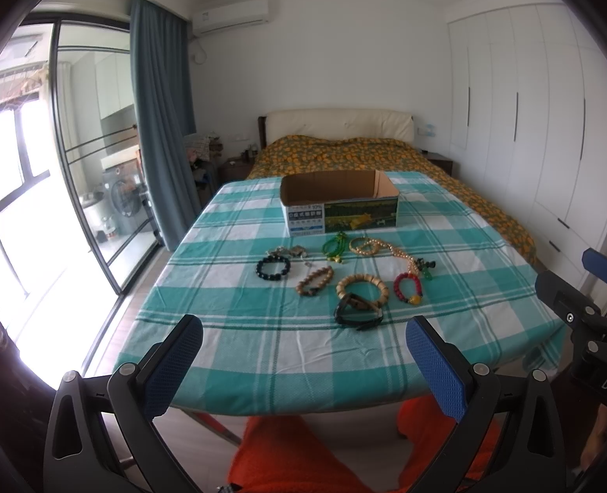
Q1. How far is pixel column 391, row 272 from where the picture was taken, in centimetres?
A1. 44.9

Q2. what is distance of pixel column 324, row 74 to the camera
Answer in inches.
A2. 85.3

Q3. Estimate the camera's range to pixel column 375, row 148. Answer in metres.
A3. 2.273

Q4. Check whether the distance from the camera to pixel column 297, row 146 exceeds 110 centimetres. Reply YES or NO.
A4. YES.

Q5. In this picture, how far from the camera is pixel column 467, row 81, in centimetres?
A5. 182.0

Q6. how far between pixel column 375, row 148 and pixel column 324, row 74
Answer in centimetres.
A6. 103.0

